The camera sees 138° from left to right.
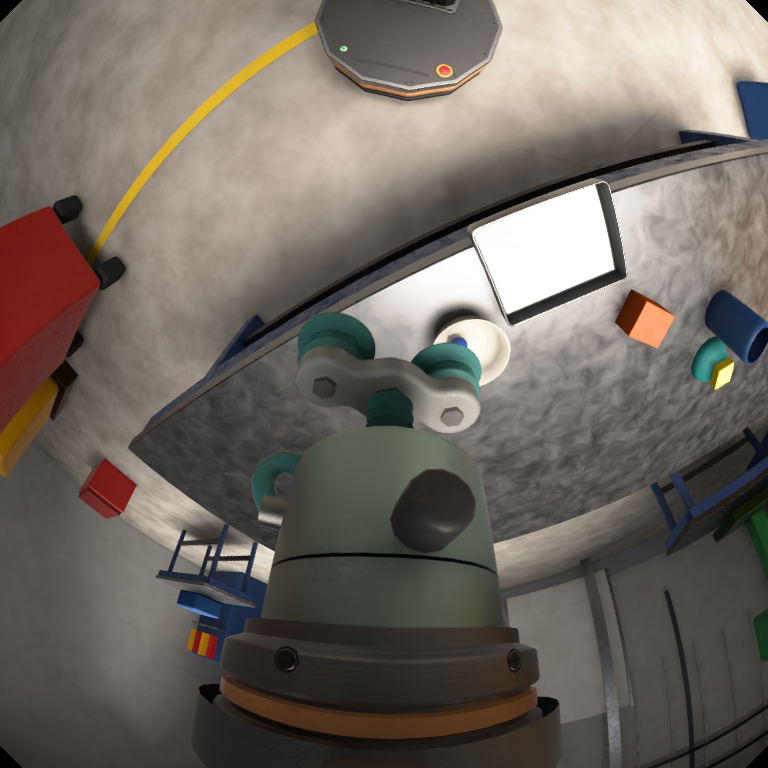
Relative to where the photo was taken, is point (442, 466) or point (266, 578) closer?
point (442, 466)

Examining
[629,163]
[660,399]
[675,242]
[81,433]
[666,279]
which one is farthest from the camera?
[81,433]

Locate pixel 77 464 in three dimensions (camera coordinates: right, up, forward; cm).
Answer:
(-407.9, -107.1, 272.9)

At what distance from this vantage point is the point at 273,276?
4.289ft

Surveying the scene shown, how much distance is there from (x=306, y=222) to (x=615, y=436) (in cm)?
129.9

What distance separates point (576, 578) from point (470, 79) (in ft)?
19.362

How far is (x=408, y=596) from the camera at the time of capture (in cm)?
4.1

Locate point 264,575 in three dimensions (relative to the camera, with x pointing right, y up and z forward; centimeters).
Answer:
(-193.4, -310.0, 425.3)

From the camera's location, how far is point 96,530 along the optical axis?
10.313 feet

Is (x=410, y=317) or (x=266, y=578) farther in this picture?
(x=266, y=578)

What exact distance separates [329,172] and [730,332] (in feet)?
4.343

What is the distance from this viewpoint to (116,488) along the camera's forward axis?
96.42 inches

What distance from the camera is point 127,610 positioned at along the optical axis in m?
2.917

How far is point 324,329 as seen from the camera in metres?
0.120

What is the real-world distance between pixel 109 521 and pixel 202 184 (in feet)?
17.535

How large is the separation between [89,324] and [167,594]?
4.939 meters

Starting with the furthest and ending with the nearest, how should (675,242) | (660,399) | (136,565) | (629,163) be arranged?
(136,565) > (629,163) > (660,399) > (675,242)

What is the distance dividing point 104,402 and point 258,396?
243.7cm

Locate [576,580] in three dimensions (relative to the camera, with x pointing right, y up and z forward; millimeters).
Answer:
(3082, -3147, 3754)

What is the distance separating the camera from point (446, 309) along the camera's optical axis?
469 millimetres

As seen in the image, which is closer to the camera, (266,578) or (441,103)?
(441,103)

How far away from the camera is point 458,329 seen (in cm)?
48.2

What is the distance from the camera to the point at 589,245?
37.8cm
